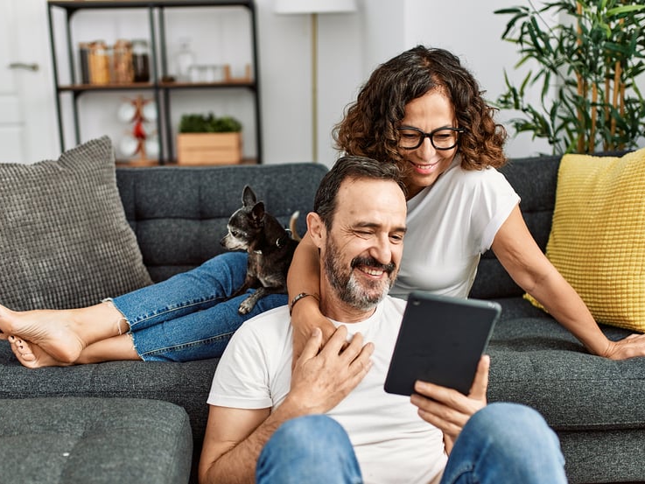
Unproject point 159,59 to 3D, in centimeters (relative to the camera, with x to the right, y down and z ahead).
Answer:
(-102, -115, 444)

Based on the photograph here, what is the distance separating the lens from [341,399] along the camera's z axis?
1331mm

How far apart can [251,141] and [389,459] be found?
3.54 m

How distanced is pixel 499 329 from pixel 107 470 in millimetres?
1238

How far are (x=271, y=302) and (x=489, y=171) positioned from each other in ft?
2.23

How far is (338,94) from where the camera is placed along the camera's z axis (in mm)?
4548

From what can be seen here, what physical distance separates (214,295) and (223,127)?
8.00 ft

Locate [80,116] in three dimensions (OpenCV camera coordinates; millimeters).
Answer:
(-1554, -802, 4525)

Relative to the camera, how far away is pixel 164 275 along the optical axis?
2358 millimetres

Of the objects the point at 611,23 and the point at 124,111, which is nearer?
the point at 611,23

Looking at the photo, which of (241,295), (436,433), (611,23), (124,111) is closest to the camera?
(436,433)

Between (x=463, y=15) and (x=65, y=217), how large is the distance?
2.10m

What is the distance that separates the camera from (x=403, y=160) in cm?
165

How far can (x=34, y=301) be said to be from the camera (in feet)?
6.61

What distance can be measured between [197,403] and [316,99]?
123 inches

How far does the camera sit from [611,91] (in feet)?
10.0

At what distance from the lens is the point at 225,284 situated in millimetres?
2023

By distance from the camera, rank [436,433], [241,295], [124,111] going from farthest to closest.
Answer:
[124,111] → [241,295] → [436,433]

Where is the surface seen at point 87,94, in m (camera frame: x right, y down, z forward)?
(-1.50, -0.94, 4.50)

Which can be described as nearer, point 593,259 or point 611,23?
point 593,259

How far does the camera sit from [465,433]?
115 cm

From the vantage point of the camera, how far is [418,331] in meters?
1.14

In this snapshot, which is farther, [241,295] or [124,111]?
[124,111]
